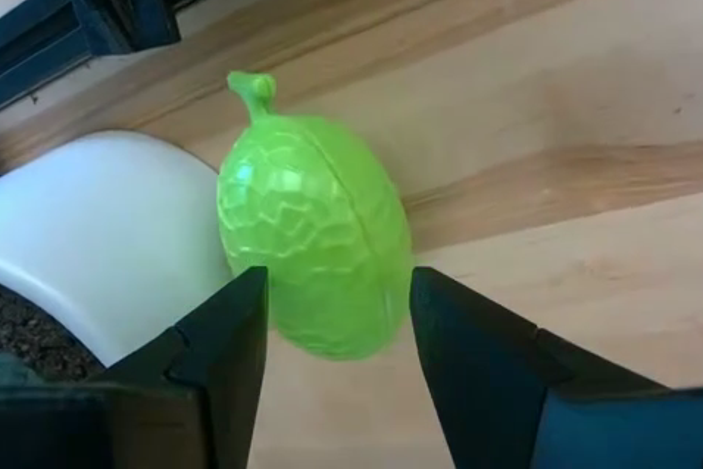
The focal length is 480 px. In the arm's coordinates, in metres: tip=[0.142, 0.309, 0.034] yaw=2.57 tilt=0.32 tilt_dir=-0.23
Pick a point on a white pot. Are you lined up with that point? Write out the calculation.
White pot: at (53, 250)
Spot straight below the gripper: (354, 277)
Error right in the picture ≈ -0.064 m
Error up in the picture ≈ 0.010 m
Picture right, in the arm's axes = (cos(yaw), sin(yaw)) = (cos(2.57), sin(2.57)) = (-0.841, 0.541)
Picture up, in the arm's axes = (-sin(yaw), cos(yaw)) = (-0.541, -0.841)
Move = error right * picture right + error up * picture up = -0.064 * (-0.841, 0.541) + 0.010 * (-0.541, -0.841) = (0.048, -0.043) m
New position = tip + move = (0.142, 0.309) + (0.048, -0.043) = (0.190, 0.266) m
Distance to move = sqrt(0.048^2 + (-0.043)^2) = 0.064 m
Lined up (within 0.02 m)? 0.064 >= 0.02, so no
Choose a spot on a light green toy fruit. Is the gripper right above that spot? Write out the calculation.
Light green toy fruit: at (316, 219)
Spot straight below the gripper: (354, 277)
Error right in the picture ≈ -0.009 m
Error up in the picture ≈ 0.014 m
Picture right, in the arm's axes = (cos(yaw), sin(yaw)) = (cos(2.57), sin(2.57)) = (-0.841, 0.541)
Picture up, in the arm's axes = (-sin(yaw), cos(yaw)) = (-0.541, -0.841)
Move = error right * picture right + error up * picture up = -0.009 * (-0.841, 0.541) + 0.014 * (-0.541, -0.841) = (0.000, -0.017) m
New position = tip + move = (0.142, 0.309) + (0.000, -0.017) = (0.142, 0.292) m
Distance to move = sqrt(0.000^2 + (-0.017)^2) = 0.017 m
Lined up (within 0.02 m)? 0.017 < 0.02, so yes
